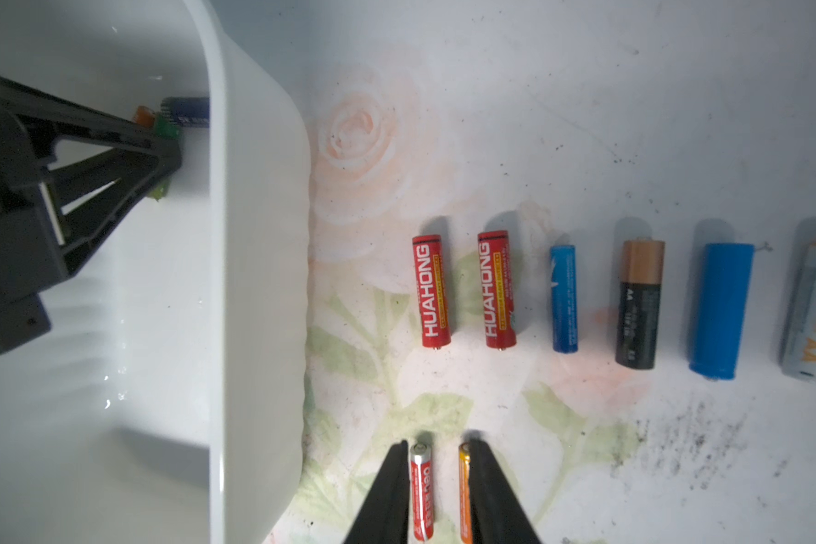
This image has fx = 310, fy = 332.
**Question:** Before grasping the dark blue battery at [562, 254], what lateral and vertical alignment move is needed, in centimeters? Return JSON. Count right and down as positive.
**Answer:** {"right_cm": 5.5, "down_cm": -3.8}

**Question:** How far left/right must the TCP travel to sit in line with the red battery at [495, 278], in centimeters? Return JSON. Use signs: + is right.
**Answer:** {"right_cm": 2.8}

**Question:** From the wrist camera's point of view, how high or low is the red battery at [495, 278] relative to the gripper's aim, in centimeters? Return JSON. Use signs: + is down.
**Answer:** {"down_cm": -2.8}

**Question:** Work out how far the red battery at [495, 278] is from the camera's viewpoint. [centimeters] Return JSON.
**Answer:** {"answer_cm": 13.1}

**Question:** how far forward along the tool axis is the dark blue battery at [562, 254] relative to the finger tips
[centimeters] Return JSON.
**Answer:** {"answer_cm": 5.6}

